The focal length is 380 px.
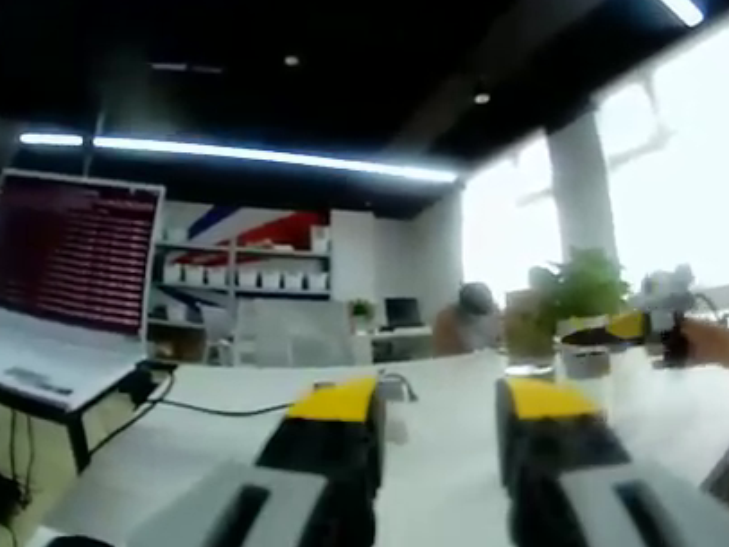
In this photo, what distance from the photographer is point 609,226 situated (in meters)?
2.534

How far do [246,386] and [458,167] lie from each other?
4.258 m

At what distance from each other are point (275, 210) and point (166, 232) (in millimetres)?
1786

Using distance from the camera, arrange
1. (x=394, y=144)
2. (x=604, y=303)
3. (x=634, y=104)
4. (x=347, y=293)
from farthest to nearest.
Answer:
1. (x=347, y=293)
2. (x=394, y=144)
3. (x=634, y=104)
4. (x=604, y=303)

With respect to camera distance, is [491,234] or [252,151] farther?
[491,234]

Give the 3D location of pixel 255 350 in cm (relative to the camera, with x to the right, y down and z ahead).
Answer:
(-47.4, 33.7, 155.6)

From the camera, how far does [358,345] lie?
3157mm

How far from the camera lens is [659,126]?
6.457 ft

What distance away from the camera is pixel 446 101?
10.471 feet

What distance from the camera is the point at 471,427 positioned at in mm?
542

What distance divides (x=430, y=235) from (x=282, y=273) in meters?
2.268

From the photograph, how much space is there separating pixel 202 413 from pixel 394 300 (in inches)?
128.86

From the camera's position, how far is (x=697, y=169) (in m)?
1.709

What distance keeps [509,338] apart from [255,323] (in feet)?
3.432

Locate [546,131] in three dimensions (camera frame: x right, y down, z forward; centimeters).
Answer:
(178.4, -139.3, 321.0)

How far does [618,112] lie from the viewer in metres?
2.334

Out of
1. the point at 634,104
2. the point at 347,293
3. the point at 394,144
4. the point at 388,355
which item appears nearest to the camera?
the point at 634,104

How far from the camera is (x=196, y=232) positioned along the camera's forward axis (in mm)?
5272

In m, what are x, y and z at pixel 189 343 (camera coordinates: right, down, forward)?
(-2.434, 1.013, 4.731)

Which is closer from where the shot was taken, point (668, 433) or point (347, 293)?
point (668, 433)

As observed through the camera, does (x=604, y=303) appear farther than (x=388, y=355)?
No

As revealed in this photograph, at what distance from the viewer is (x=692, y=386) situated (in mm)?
449

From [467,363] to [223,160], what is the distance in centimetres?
431.9
